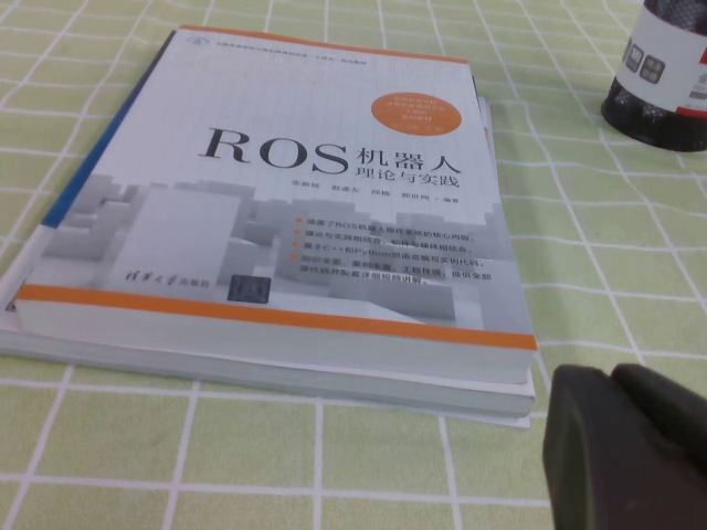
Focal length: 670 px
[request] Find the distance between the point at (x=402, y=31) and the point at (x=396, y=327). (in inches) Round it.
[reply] Somewhere around 15 inches.
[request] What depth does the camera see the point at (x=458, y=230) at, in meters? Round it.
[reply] 0.30 meters or so.
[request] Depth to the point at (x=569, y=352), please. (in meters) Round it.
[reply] 0.29 meters.
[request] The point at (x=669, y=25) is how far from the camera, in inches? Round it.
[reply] Depth: 16 inches.
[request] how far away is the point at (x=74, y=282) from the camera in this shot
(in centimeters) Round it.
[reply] Estimated at 26 centimeters.
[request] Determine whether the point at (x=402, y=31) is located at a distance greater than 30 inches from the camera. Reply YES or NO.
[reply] NO
